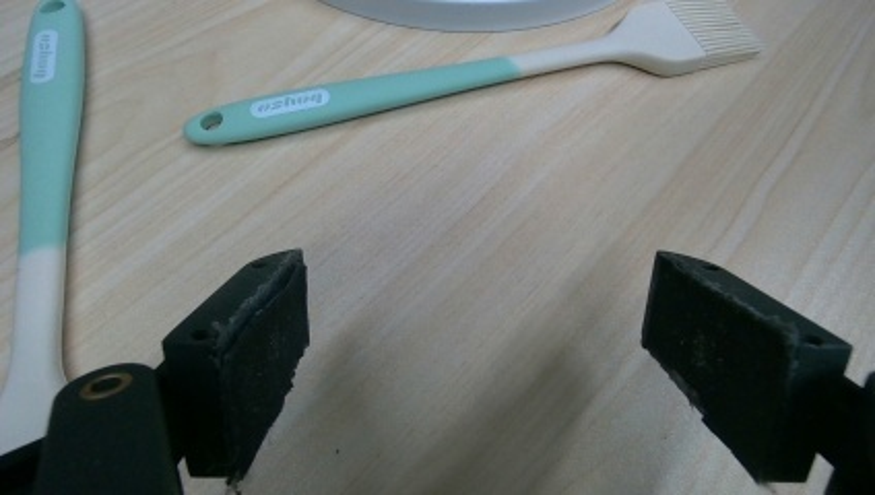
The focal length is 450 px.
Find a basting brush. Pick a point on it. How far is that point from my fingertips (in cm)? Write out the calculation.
Where the fingertips would meet: at (478, 273), depth ≈ 11.2 cm
Basting brush: at (465, 79), depth ≈ 14.9 cm
Forward = object depth − fingertip depth = 14.9 − 11.2 = 3.7 cm
Right of the fingertips ≈ -0.1 cm
Down from the fingertips ≈ -6.3 cm
Total distance = √(forward² + right² + down²) = √(3.7² + (-0.1)² + (-6.3)²) = 7.3 cm
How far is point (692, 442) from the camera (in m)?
0.11
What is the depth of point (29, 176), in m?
0.13
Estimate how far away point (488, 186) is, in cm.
13.8
